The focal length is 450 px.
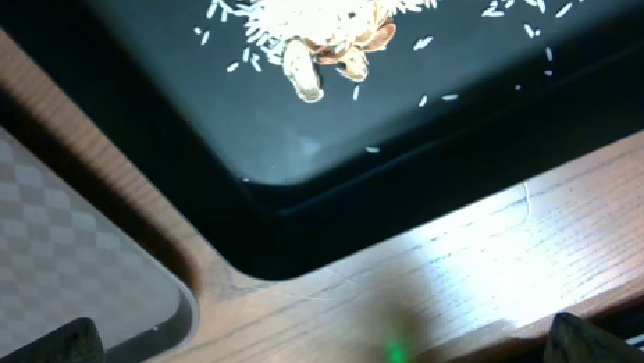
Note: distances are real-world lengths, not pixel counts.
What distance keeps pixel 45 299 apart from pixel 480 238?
0.27 metres

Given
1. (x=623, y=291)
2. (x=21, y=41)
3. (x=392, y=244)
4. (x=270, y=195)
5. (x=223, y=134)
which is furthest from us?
(x=623, y=291)

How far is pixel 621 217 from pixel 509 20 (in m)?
0.14

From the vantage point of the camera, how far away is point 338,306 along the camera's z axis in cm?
28.5

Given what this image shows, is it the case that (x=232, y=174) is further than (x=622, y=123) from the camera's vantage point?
Yes

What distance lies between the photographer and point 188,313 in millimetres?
273

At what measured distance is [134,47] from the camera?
189 millimetres

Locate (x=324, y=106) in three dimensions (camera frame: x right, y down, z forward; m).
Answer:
(0.001, -0.034, 0.206)

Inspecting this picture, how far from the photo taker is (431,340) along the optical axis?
1.005ft

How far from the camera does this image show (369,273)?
0.27 meters

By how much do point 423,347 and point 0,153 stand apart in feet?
0.91

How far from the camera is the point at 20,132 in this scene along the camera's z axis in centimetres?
21.4

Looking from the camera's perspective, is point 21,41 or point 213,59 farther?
point 213,59

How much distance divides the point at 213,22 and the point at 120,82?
46mm

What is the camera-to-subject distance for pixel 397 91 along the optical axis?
20.2cm

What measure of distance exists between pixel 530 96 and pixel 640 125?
4.6 centimetres

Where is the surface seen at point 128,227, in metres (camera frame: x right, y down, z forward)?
(-0.108, 0.026, 0.249)

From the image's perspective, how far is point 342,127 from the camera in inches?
8.35

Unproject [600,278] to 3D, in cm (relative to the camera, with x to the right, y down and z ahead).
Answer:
(16.9, 5.9, 27.3)

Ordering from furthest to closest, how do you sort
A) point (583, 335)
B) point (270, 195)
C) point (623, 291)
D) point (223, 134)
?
point (623, 291), point (270, 195), point (223, 134), point (583, 335)

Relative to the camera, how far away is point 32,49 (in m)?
0.15

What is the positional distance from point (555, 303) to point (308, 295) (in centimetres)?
15.8

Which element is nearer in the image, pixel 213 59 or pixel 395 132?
pixel 213 59
